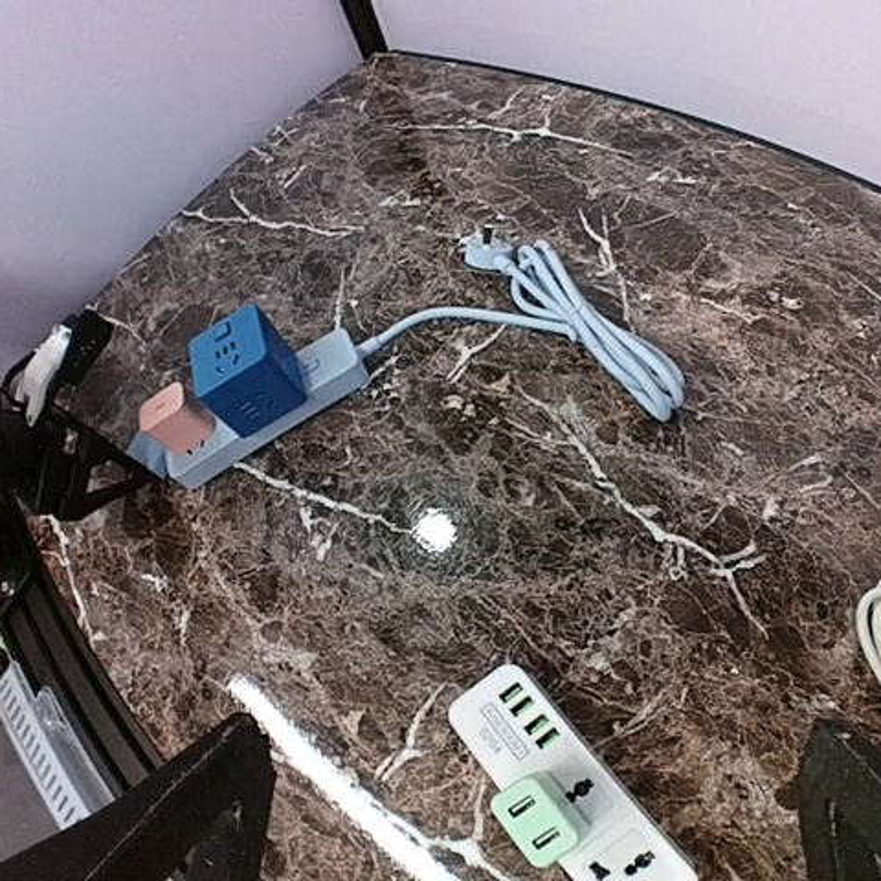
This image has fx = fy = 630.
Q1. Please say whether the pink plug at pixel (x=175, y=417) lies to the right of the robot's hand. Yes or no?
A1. no

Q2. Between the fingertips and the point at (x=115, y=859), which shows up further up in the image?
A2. the fingertips

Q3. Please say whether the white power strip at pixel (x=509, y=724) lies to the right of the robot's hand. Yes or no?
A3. no

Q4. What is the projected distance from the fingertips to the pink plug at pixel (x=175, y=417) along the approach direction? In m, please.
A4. 0.301 m

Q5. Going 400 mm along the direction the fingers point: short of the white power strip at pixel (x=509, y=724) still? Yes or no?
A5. no

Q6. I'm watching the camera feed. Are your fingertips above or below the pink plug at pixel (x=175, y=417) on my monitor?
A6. below

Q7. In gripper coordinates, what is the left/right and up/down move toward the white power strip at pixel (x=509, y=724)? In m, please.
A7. left 0.014 m, then down 0.174 m

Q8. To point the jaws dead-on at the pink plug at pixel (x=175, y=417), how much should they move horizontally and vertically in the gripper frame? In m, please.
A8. left 0.256 m, then down 0.068 m

